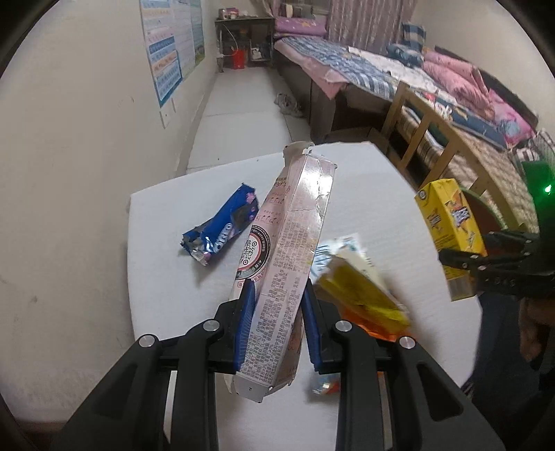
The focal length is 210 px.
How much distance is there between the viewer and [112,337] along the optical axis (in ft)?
1.120

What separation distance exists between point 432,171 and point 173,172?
1.072 m

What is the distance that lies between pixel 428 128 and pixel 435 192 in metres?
0.739

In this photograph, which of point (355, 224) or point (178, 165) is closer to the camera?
point (355, 224)

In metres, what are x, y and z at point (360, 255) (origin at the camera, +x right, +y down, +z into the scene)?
(0.103, 0.026, 0.252)

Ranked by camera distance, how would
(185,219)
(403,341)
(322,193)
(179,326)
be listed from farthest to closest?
(185,219)
(179,326)
(322,193)
(403,341)

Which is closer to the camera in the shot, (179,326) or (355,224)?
(179,326)

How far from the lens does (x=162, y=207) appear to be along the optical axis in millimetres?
323

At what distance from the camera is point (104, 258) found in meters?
0.373

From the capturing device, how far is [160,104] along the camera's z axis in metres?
0.658

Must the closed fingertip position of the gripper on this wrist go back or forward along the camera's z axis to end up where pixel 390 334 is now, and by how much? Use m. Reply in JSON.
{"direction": "forward", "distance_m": 0.067}

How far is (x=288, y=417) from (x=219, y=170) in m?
0.400

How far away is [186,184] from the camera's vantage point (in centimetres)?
35.1

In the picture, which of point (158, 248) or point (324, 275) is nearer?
point (324, 275)

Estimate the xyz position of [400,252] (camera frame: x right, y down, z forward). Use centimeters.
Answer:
(19.5, 2.9, 30.1)

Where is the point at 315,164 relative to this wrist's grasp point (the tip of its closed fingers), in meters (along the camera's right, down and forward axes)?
(0.024, -0.080, 0.002)

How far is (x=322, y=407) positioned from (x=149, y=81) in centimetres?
98.2

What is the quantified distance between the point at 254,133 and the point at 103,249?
1.085 m

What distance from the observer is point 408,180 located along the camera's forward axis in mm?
753

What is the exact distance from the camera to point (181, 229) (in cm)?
30.3

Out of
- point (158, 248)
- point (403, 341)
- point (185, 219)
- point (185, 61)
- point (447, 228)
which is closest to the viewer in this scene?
point (403, 341)

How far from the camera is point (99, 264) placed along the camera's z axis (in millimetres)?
352

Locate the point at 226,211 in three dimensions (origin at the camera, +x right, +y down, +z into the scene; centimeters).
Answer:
(-6.5, -2.9, 26.5)

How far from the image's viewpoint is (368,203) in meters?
0.349

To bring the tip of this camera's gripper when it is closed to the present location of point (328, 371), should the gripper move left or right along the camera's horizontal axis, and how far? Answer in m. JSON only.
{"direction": "right", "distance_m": 0.018}

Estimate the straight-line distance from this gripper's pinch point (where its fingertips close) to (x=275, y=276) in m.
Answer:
0.029

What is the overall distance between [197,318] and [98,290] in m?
0.308
